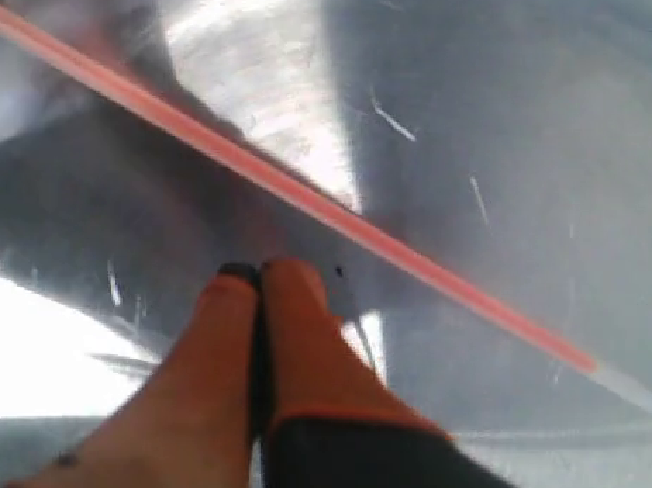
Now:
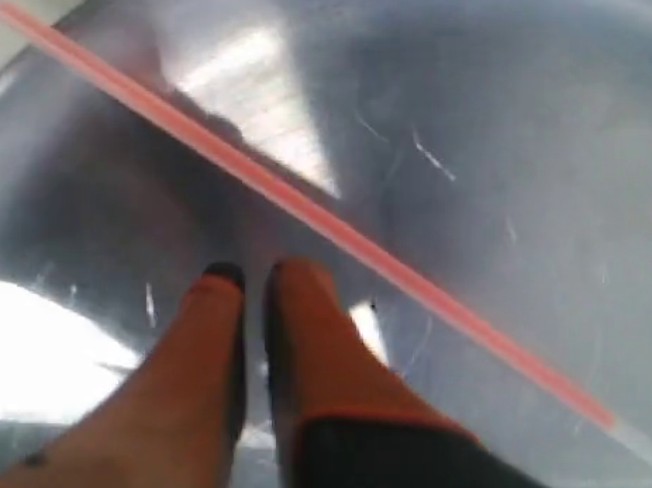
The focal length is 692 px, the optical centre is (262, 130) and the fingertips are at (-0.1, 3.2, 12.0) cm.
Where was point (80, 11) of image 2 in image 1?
out of view
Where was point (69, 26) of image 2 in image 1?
[14, 1]
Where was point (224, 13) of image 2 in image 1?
out of view
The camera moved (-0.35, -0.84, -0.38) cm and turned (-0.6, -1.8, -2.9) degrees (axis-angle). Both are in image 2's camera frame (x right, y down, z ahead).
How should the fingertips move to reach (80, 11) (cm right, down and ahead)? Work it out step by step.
Same point in image 1: out of view, so can't triangulate
Depth ~ 14.9 cm
Right of the camera = (x - centre x) * depth / focal length = (80 - 262) * 14.9 / 692 = -3.9 cm
Down from the camera = (y - centre y) * depth / focal length = (11 - 130) * 14.9 / 692 = -2.6 cm
From the fingertips = (right, down, depth) - fingertips = (-3.9, -2.6, 14.9) - (-0.1, 3.2, 12.0) = (-3.8, -5.8, 2.9) cm
If I closed now, would that point be between the fingertips? no
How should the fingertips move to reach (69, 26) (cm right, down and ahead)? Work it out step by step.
Same point in image 1: (14, 1)
Lens distortion: small
Without the rotation = (14, 1) rotated by (0.6, 1.8, 2.9) degrees = (45, -17)
Shift in y = -17 - 26 = -43 px
Pixels from centre = -17 - 130 = -147 px
Depth = (focal length * move down - pixels from centre * move ahead) / shift = (692 * (-0.84) - (-147) * (-0.38)) / (-43) = (-581.28 - 55.86) / (-43) = -637.14 / (-43) = 14.8 cm
Right of the camera = (x - centre x) * depth / focal length = (69 - 262) * 14.8 / 692 = -4.1 cm
Down from the camera = (y - centre y) * depth / focal length = (26 - 130) * 14.8 / 692 = -2.2 cm
From the fingertips = (right, down, depth) - fingertips = (-4.1, -2.2, 14.8) - (-0.1, 3.2, 12.0) = (-4.0, -5.4, 2.8) cm
If I closed now, would that point be between the fingertips? no
